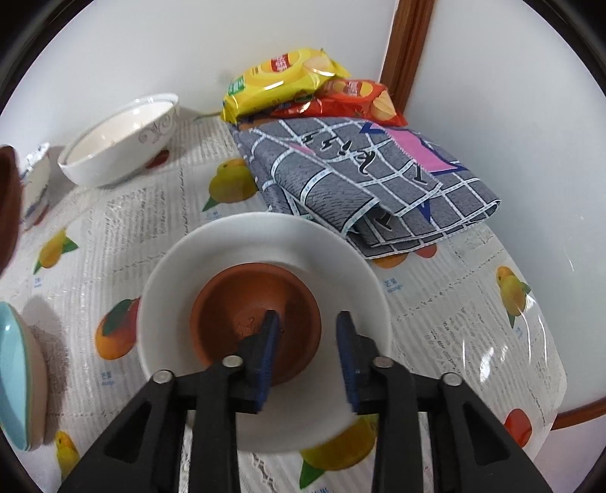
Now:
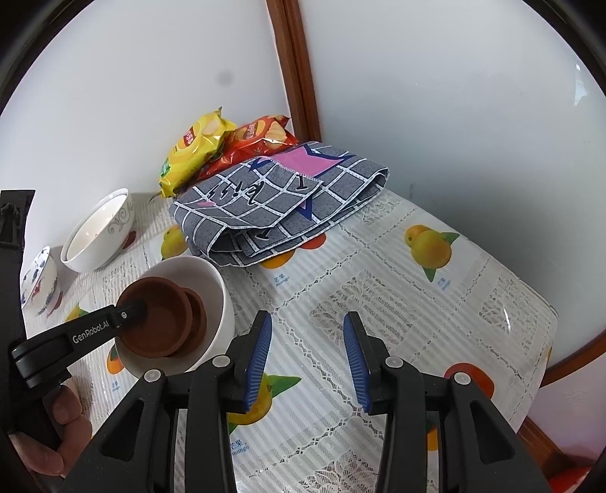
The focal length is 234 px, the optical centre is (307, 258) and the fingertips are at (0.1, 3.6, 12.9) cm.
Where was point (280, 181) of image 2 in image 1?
[394, 161]
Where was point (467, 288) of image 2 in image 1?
[531, 341]
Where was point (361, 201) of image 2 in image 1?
[471, 222]
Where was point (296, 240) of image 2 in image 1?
[414, 242]
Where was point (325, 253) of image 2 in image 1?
[437, 267]
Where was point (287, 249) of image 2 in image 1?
[404, 249]
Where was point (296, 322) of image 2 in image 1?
[409, 345]
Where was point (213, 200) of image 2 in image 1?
[310, 147]
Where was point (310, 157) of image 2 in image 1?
[424, 148]
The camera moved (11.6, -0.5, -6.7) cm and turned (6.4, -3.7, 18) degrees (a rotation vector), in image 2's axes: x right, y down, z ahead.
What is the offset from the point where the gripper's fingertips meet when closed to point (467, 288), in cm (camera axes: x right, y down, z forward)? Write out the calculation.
In image 1: (531, 341)
Lens distortion: too large to triangulate
Depth: about 19.9 cm
Right of the camera: about 16.5 cm
Down from the camera: about 3.0 cm
From the fingertips = (right, down, depth) - fingertips = (16.5, 3.0, 19.9) - (0.1, 3.6, 12.9) = (16.4, -0.6, 7.0) cm
Between the fingers? no
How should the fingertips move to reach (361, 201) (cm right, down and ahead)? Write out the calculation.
In image 1: (471, 222)
Lens distortion: too large to triangulate
Depth: about 27.9 cm
Right of the camera: about 6.7 cm
Down from the camera: about -7.1 cm
From the fingertips = (right, down, depth) - fingertips = (6.7, -7.1, 27.9) - (0.1, 3.6, 12.9) = (6.6, -10.7, 15.0) cm
Between the fingers? no
